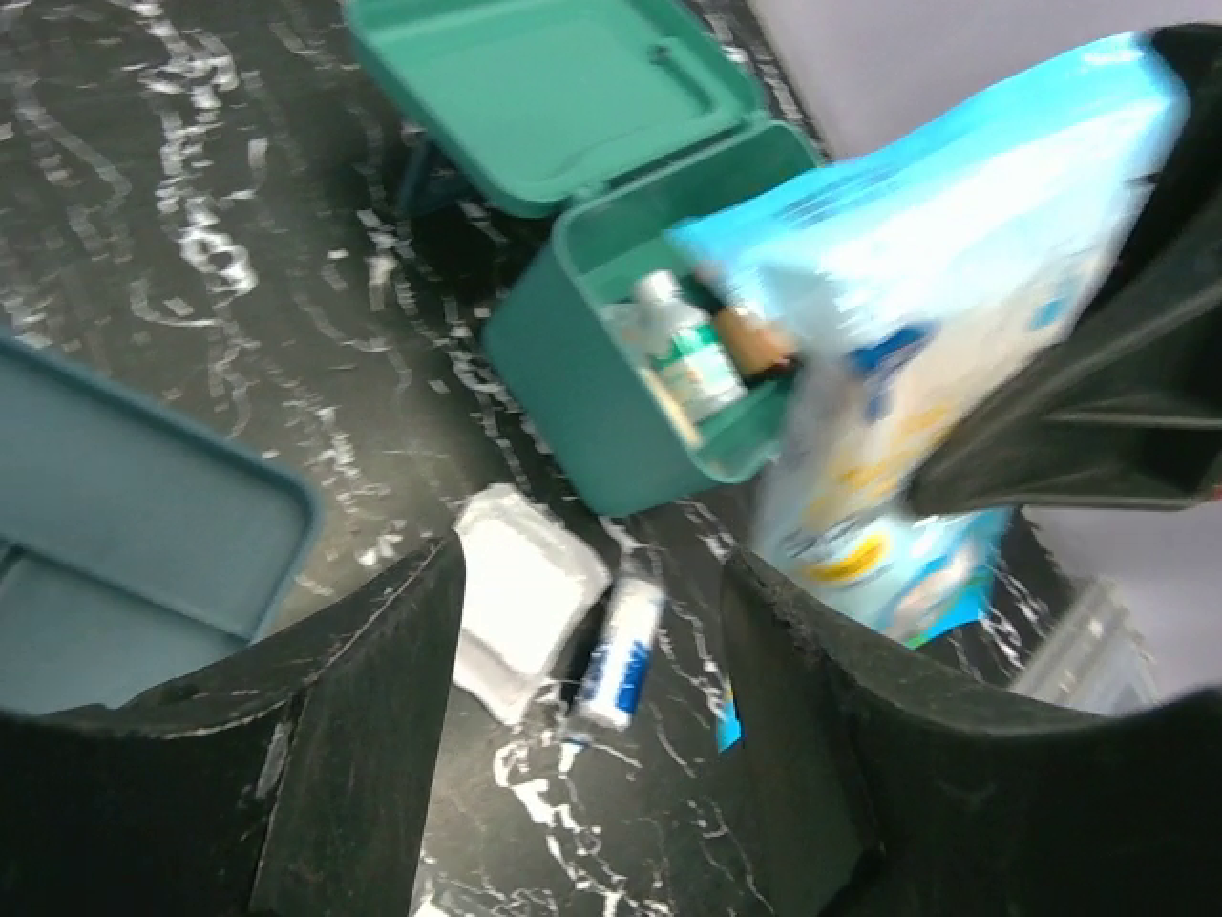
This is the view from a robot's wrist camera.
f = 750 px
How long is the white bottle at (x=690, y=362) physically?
approx. 9.9 cm

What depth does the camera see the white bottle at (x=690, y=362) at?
approx. 48.2 cm

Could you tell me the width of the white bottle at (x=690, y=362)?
approx. 4.6 cm

